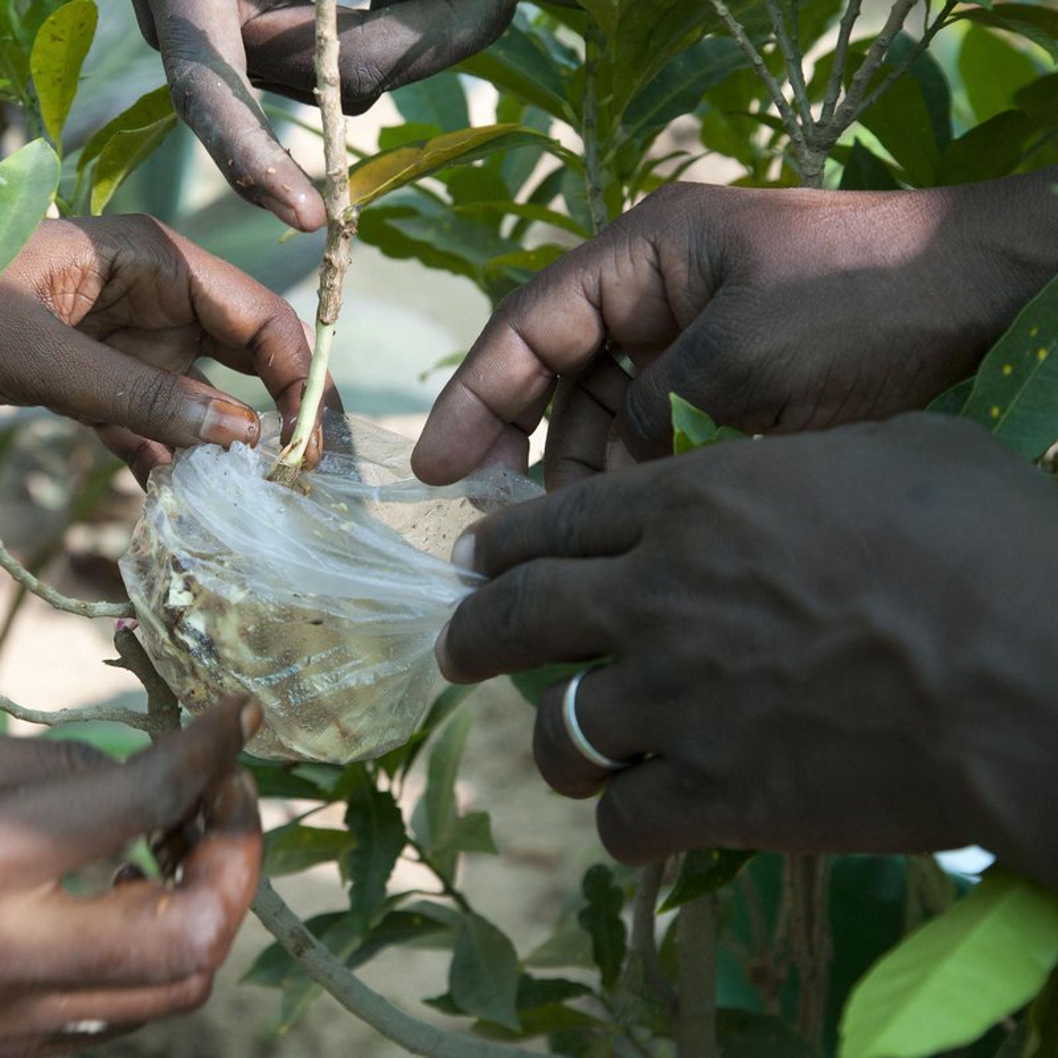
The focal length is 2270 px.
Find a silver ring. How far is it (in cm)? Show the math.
Location: (579, 732)
Edges: (566, 684), (606, 770)
Size in pixels = √((606 − 566)² + (770 − 684)²) = 95 px
Real size ≈ 2.1 cm
Distance from the camera = focal length × real size ÷ size in pixels = 2270 × 2.1 ÷ 95 = 50.2 cm
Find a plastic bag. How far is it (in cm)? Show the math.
Location: (304, 587)
Edges: (136, 606), (540, 492)
Size in pixels = √((540 − 136)² + (606 − 492)²) = 420 px
Real size ≈ 10.5 cm
Distance from the camera = focal length × real size ÷ size in pixels = 2270 × 10.5 ÷ 420 = 56.8 cm
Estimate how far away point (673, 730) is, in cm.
47.6
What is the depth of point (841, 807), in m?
0.46
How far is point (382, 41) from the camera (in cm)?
58.8
